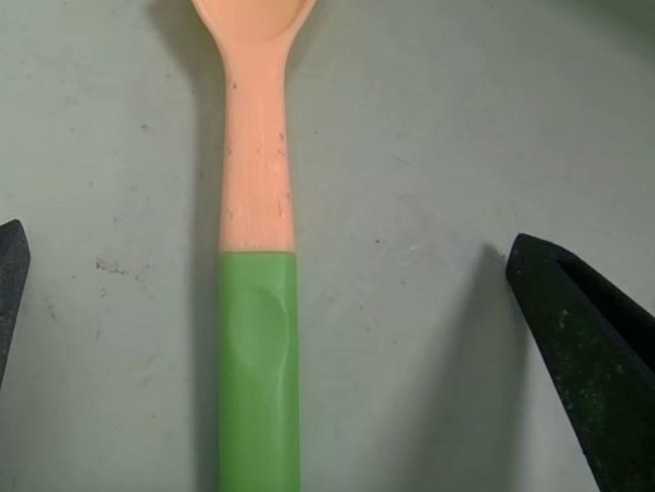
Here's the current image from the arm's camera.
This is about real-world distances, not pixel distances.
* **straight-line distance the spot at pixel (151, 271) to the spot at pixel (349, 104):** 54 millimeters
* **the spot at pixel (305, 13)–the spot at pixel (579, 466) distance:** 101 millimeters
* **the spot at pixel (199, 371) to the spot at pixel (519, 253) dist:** 65 millimeters
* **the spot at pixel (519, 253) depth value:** 129 millimeters
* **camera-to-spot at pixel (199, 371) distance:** 120 millimeters
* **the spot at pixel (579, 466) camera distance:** 129 millimeters
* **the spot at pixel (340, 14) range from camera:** 142 millimeters
